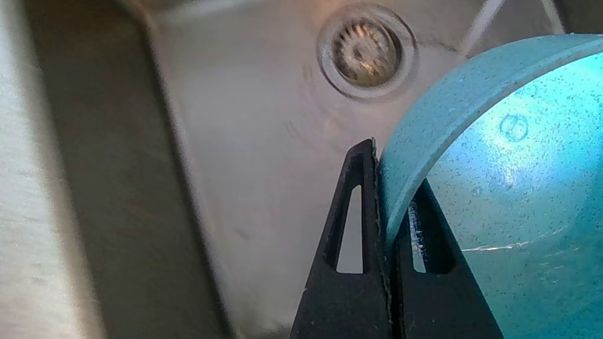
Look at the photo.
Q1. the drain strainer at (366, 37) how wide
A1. Approximately 11.7 centimeters.

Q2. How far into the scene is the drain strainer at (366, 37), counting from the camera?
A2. Approximately 47.6 centimeters.

